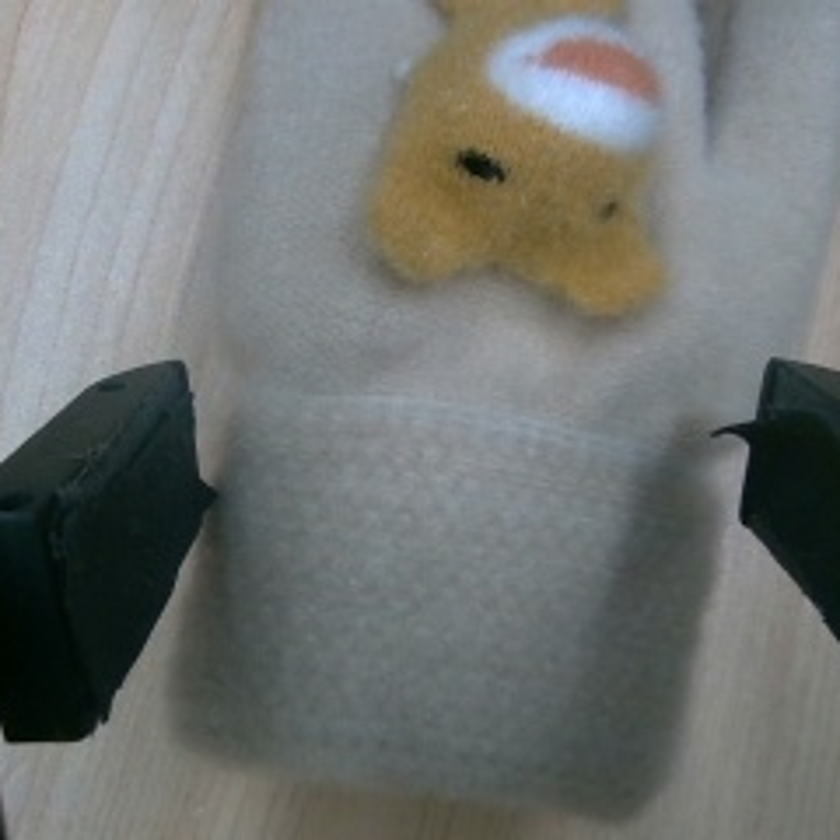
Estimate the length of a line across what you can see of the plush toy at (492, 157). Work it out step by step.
Physical size ~ 3.3 cm
Edges: (383, 157), (649, 157)
Apparent size = 649 - 383 = 266 px
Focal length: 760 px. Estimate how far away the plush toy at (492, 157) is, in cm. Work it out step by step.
Depth = focal length * physical size / apparent size = 760 * 3.3 / 266 = 9.4 cm
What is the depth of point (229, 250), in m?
0.11
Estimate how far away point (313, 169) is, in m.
0.11
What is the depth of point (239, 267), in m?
0.11
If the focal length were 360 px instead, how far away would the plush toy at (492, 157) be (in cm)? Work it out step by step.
Depth = focal length * physical size / apparent size = 360 * 3.3 / 266 = 4.5 cm
